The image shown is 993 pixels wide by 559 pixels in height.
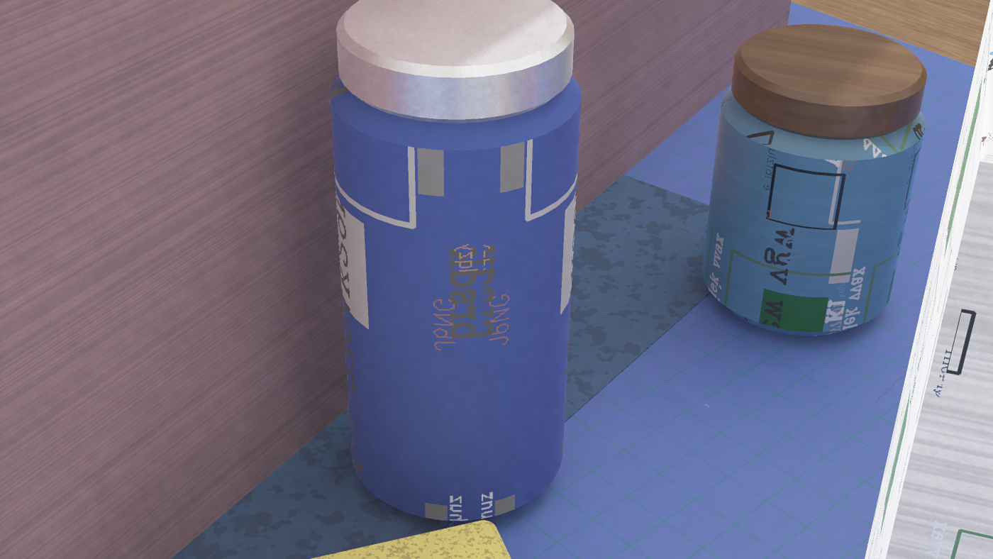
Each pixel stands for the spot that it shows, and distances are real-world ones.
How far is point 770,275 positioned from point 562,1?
12.3 cm

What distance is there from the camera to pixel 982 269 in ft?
0.56

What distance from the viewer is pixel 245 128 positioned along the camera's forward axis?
0.36 meters

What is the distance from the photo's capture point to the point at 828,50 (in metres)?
0.46

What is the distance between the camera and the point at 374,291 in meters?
0.36

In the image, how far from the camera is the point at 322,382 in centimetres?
42.9

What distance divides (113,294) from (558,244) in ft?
0.38

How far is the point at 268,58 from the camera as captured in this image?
357 millimetres

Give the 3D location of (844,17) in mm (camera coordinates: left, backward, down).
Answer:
(-667, -2599, -502)

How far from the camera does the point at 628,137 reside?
0.57 meters

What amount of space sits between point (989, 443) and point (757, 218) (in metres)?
0.28

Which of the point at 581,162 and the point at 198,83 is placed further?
the point at 581,162

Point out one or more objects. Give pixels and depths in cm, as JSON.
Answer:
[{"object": "jar", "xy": [813, 177], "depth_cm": 44.3}]

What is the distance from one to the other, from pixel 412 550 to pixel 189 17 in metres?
0.14

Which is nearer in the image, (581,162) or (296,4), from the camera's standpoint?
(296,4)

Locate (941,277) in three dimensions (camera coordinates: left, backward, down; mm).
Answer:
(-65, -198, 0)

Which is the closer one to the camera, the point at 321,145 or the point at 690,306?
the point at 321,145

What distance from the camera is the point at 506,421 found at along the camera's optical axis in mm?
379
